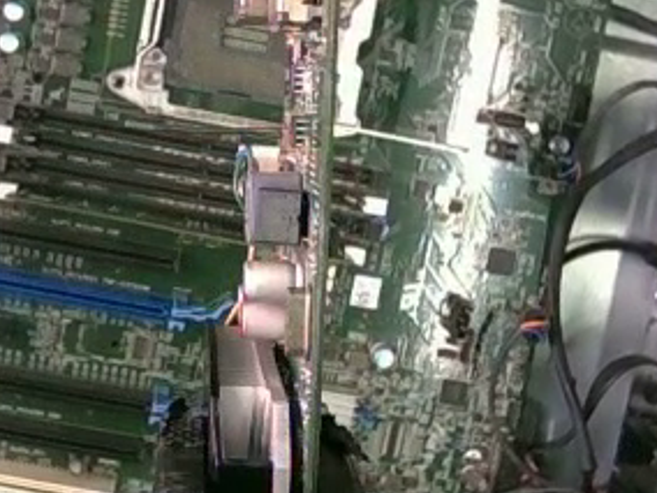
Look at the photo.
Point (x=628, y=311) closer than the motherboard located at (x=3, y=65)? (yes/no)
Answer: No
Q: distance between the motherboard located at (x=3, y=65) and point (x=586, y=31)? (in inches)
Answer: About 9.2 in
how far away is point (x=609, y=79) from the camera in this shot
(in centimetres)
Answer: About 38.8 cm
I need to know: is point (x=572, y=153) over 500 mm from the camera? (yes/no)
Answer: No
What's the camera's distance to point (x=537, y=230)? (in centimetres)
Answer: About 38.8 cm
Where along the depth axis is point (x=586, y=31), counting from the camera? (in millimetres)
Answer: About 376 mm
